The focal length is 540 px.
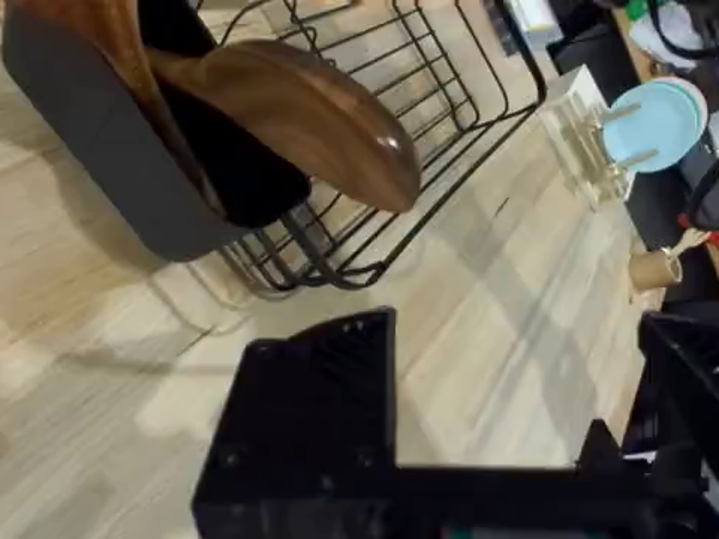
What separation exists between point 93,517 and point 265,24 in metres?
0.378

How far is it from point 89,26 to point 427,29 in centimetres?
48.6

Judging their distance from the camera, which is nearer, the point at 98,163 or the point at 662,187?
the point at 98,163

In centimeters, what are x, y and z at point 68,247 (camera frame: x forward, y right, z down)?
(31.9, -16.3, -1.2)

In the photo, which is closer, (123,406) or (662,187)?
(123,406)

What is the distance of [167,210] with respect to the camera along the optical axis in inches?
10.63

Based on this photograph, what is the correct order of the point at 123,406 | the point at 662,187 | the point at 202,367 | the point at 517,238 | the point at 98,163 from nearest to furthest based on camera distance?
the point at 98,163 < the point at 123,406 < the point at 202,367 < the point at 517,238 < the point at 662,187

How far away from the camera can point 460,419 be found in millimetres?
494

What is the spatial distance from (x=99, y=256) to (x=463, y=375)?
0.328 meters

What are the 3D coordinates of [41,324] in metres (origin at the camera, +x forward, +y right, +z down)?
(0.301, -0.168, 0.029)

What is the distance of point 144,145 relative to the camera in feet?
0.806

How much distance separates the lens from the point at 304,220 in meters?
0.433

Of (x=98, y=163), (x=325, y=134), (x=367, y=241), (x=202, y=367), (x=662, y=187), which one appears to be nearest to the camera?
(x=325, y=134)

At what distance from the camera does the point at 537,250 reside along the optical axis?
664 millimetres

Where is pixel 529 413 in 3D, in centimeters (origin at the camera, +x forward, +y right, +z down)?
(56.7, 18.1, 15.4)

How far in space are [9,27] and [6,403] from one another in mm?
179

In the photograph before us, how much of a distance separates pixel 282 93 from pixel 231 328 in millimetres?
222

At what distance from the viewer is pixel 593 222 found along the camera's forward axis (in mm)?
798

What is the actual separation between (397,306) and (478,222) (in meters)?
0.174

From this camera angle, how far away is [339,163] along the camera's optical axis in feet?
0.644

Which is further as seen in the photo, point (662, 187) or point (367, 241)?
point (662, 187)

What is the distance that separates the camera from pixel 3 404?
281mm

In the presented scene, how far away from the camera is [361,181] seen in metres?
0.194
